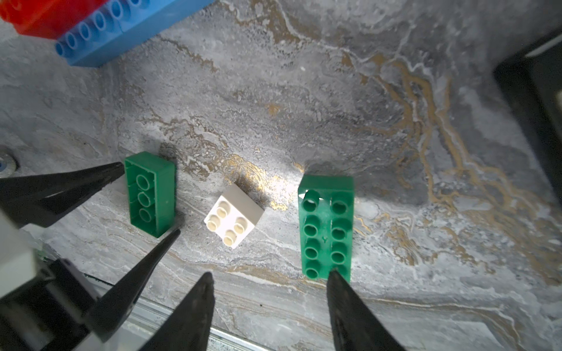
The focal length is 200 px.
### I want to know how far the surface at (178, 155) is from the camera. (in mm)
About 165 mm.

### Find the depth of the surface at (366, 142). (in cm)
About 11.7 cm.

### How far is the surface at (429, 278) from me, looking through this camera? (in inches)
About 5.2 in.

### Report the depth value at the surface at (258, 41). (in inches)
About 4.6 in.

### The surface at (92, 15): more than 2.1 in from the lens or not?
Yes.

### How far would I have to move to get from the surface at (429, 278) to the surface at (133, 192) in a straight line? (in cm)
About 23.4 cm.

